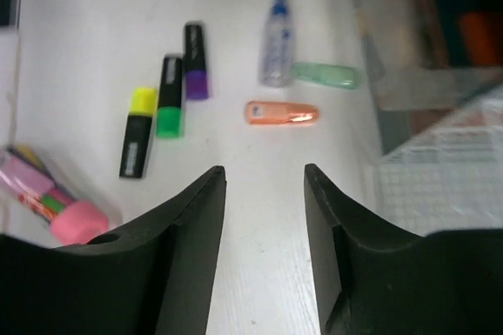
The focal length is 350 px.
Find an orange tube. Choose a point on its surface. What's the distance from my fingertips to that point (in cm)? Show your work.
Where the fingertips would meet: at (264, 173), depth ≈ 14.9 cm
Orange tube: at (281, 113), depth ≈ 40.2 cm
Forward = object depth − fingertip depth = 40.2 − 14.9 = 25.3 cm
Right of the fingertips ≈ 1.1 cm
Down from the fingertips ≈ -3.7 cm
Straight-line distance = √(forward² + right² + down²) = √(25.3² + 1.1² + (-3.7)²) = 25.6 cm
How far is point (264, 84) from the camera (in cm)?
42.2
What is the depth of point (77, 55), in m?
0.419
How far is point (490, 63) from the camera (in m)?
0.272
